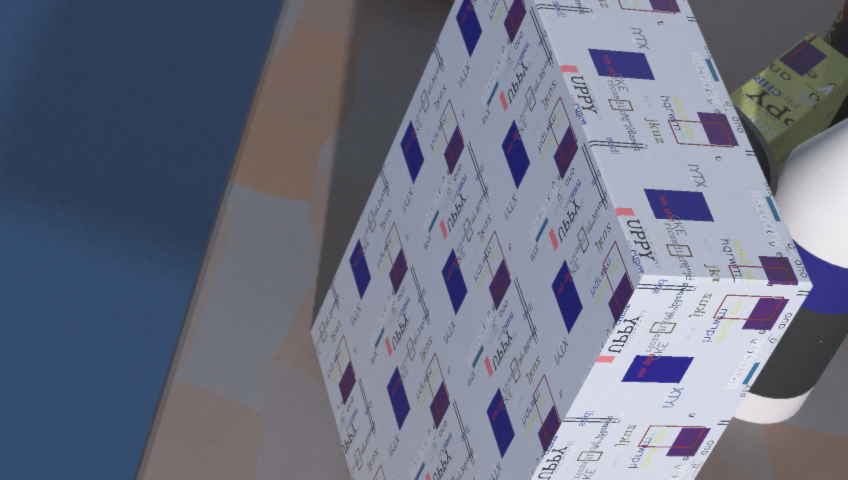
Checking: how far is pixel (x=632, y=426) from my camera right now? Tell me briefly. 82.1 centimeters or so.
what is distance of pixel (x=488, y=331) to the camera
Tell me briefly. I'd say 86.3 centimeters.
60 centimeters — is pixel (x=799, y=389) closer than that to the camera? No
What distance separates pixel (x=494, y=355) from the camera? Tell me briefly. Maybe 85.8 centimeters.
Compare the depth of pixel (x=277, y=273) and pixel (x=495, y=342). Which is farther? Tell me briefly. Pixel (x=277, y=273) is deeper.
need distance pixel (x=277, y=273) to pixel (x=632, y=426)
Tell me briefly. It comes to 24.3 centimeters.
Please report the distance between the lens and pixel (x=653, y=267). Tell me briefly. 77.2 centimeters or so.
